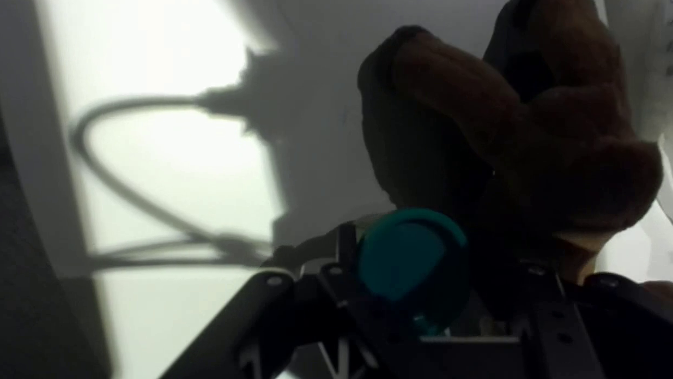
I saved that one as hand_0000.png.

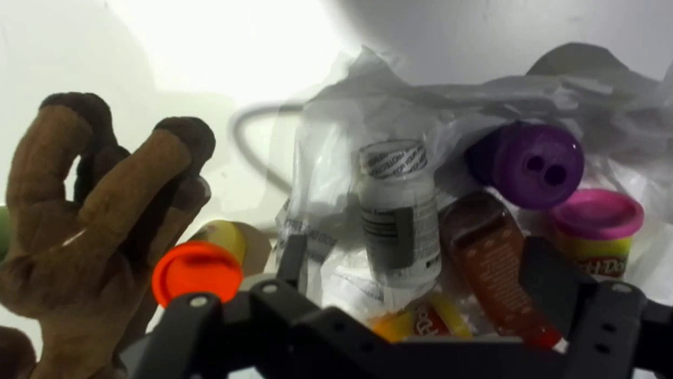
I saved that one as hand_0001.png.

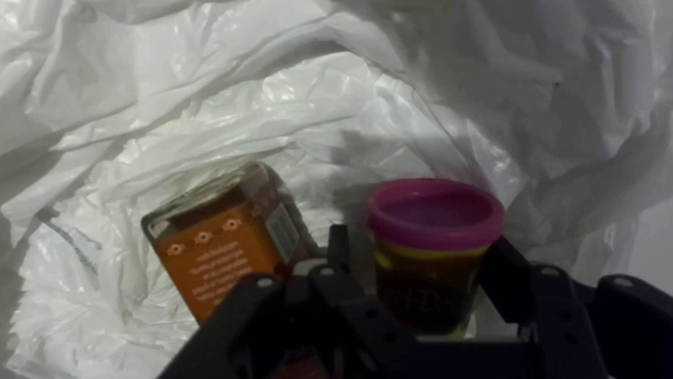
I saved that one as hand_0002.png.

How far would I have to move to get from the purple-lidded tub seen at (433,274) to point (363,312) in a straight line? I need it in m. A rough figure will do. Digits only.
0.05

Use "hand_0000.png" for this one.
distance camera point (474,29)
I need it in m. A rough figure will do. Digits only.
0.21

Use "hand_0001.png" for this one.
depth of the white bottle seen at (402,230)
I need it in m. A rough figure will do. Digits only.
0.23

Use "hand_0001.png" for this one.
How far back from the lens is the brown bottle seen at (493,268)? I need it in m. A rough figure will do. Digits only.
0.24

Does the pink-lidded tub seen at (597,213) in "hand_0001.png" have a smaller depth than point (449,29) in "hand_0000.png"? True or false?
false

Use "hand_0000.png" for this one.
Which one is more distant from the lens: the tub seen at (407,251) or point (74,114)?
point (74,114)

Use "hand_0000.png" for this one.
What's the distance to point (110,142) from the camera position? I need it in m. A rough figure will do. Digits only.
0.20

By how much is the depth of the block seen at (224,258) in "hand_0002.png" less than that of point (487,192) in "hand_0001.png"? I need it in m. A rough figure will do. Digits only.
0.12

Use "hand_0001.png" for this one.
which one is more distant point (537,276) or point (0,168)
point (0,168)

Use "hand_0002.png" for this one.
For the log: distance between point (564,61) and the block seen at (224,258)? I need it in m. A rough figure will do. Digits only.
0.13

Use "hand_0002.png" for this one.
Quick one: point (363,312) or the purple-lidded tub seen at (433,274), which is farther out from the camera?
purple-lidded tub seen at (433,274)

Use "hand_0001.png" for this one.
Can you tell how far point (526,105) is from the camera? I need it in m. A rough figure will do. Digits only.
0.22

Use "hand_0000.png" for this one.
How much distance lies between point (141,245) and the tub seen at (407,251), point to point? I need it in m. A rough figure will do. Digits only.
0.15

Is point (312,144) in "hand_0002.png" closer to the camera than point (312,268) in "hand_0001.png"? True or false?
true

